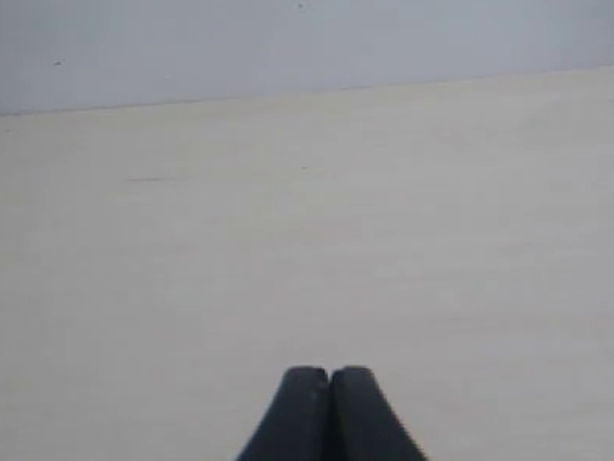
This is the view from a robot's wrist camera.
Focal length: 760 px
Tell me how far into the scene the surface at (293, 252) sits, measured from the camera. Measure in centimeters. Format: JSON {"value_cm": 47.4}
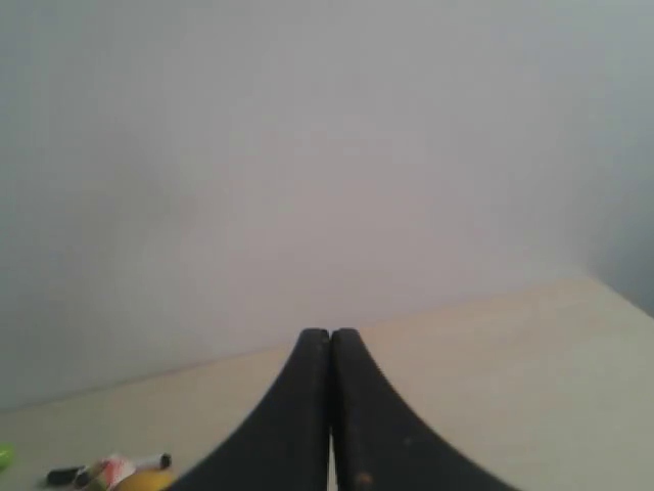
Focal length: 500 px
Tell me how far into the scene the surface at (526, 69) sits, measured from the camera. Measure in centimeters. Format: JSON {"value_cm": 60.6}
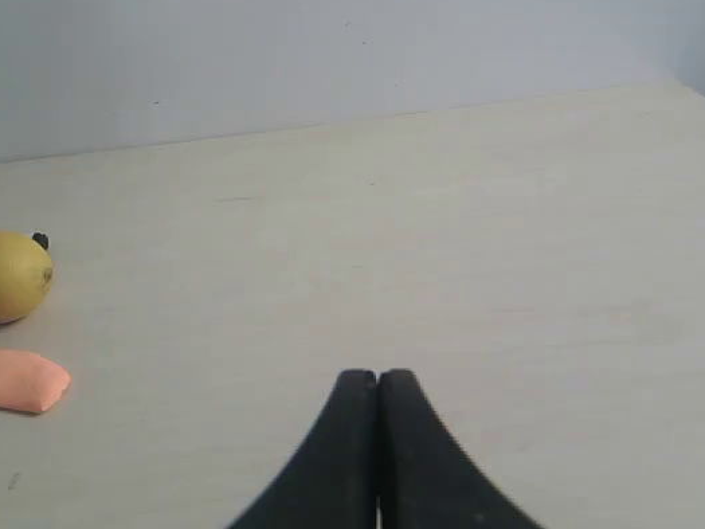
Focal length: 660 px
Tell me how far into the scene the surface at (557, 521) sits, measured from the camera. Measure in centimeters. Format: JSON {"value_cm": 29.3}
